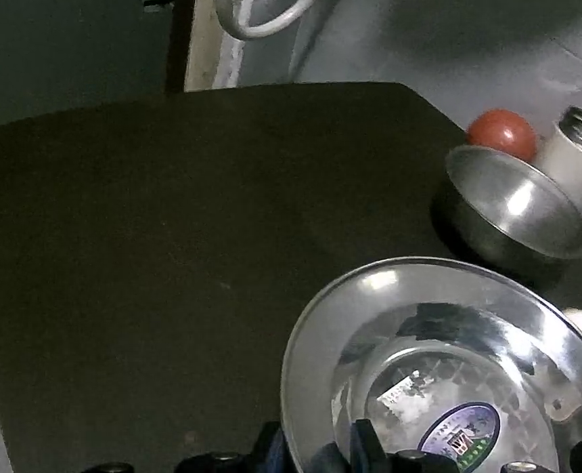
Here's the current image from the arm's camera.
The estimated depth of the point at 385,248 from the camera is 34.7 centimetres.
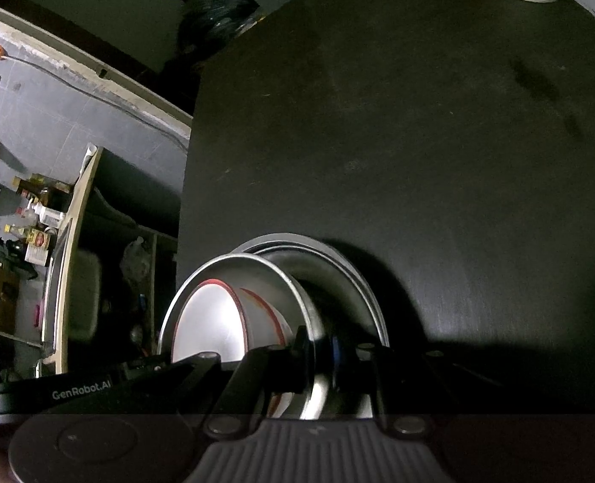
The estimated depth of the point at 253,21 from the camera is 130.1 centimetres.
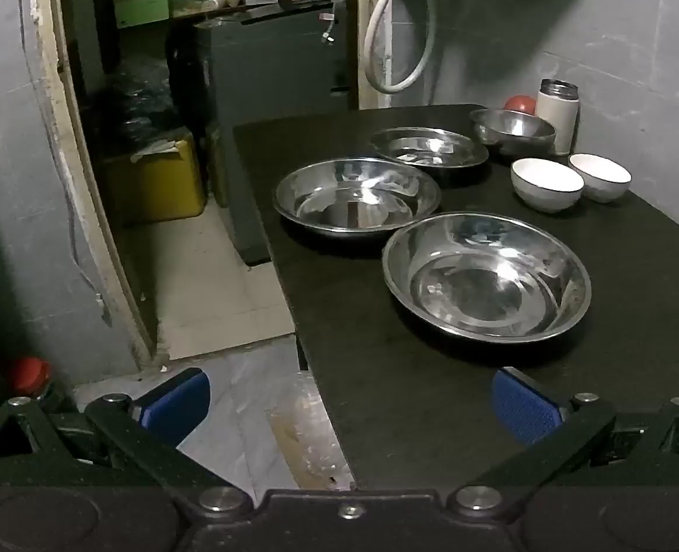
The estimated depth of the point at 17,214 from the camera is 82.6 centimetres.
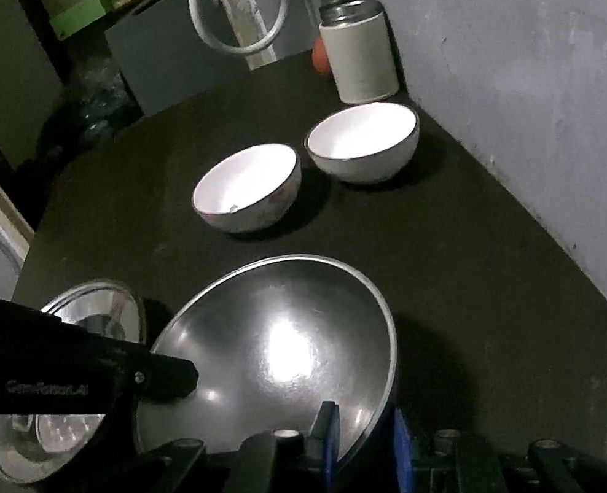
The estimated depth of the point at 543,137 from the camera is 22.9 centimetres.
